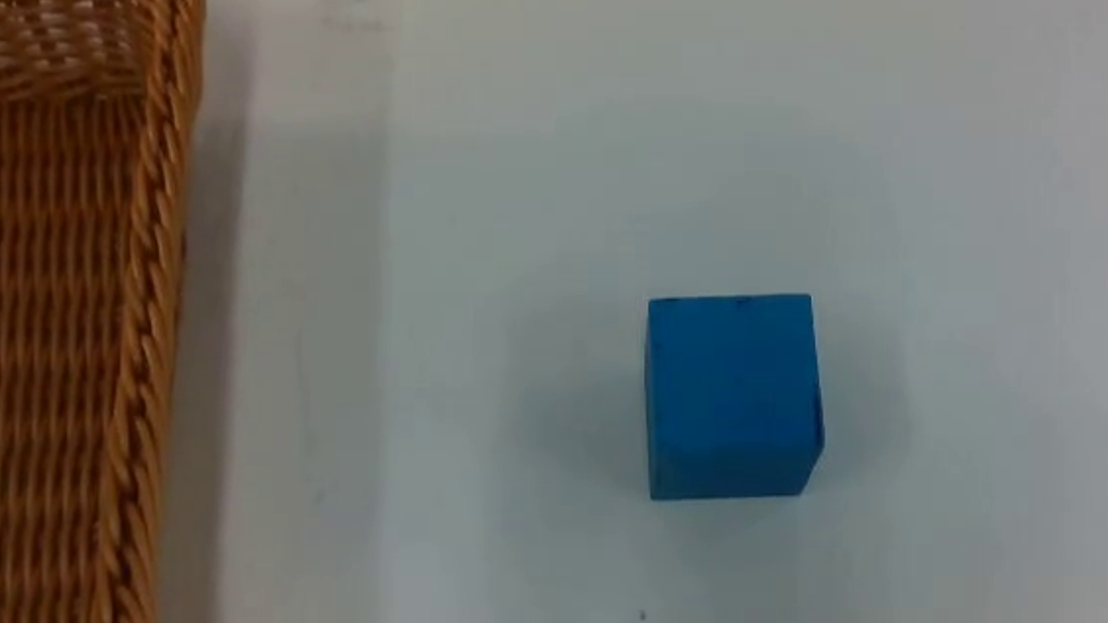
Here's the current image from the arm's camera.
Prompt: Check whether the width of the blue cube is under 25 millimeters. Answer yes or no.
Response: No.

